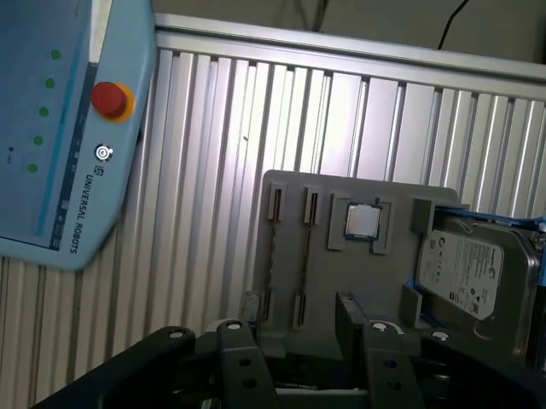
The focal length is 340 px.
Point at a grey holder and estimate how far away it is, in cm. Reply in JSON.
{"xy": [341, 273], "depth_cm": 35.8}
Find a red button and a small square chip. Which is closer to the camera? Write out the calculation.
Red button: at (109, 97), depth: about 29.7 cm
Small square chip: at (363, 221), depth: about 34.3 cm
Compare the depths: 29.7 < 34.3
Closer to the camera: red button
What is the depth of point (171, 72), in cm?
35.0
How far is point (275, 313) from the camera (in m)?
0.360
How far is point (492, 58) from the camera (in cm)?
34.9
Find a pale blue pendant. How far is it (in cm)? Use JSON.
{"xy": [60, 128], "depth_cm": 32.2}
